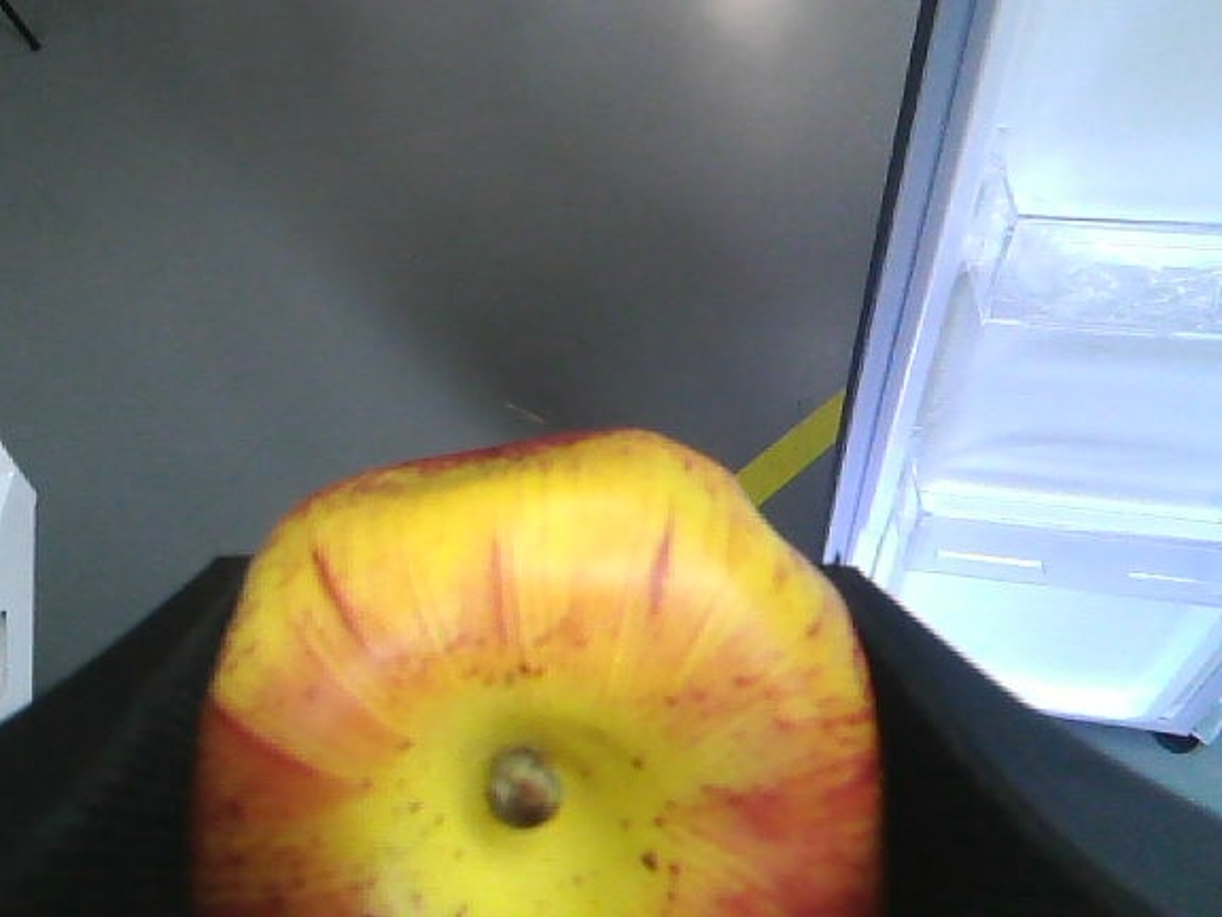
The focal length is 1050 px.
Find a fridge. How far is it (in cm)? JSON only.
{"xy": [1032, 461], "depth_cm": 80.4}
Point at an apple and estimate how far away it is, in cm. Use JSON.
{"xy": [531, 678], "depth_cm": 8.9}
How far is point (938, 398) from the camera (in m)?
0.756
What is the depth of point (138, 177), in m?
1.986
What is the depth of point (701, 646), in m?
0.089
